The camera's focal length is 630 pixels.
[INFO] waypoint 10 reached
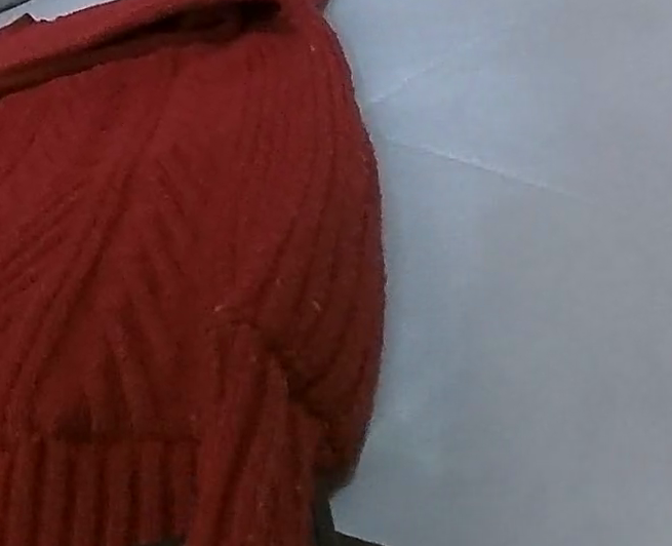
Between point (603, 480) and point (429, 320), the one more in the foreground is point (603, 480).
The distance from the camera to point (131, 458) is 0.126 m.
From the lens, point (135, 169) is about 0.222 m away.
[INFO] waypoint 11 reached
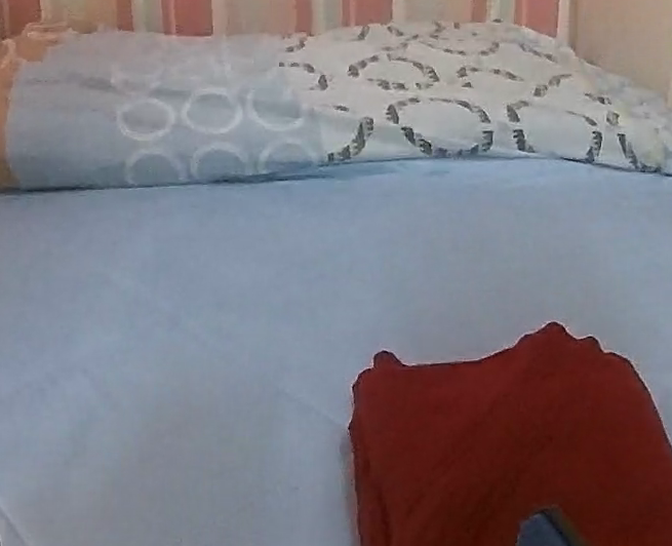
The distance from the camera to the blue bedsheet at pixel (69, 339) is 0.565 m.
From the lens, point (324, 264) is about 0.714 m away.
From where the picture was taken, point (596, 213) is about 0.865 m away.
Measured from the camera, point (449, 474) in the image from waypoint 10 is 0.128 m away.
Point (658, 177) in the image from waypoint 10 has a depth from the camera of 0.196 m.
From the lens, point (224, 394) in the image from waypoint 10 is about 0.120 m away.
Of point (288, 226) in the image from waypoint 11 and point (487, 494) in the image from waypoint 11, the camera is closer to point (487, 494) in the image from waypoint 11.
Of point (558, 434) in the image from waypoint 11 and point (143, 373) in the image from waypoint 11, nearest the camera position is point (558, 434) in the image from waypoint 11.
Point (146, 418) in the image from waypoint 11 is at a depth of 0.472 m.
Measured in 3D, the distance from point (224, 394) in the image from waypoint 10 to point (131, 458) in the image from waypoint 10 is 0.027 m.
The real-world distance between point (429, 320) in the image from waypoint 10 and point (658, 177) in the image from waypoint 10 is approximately 0.103 m.
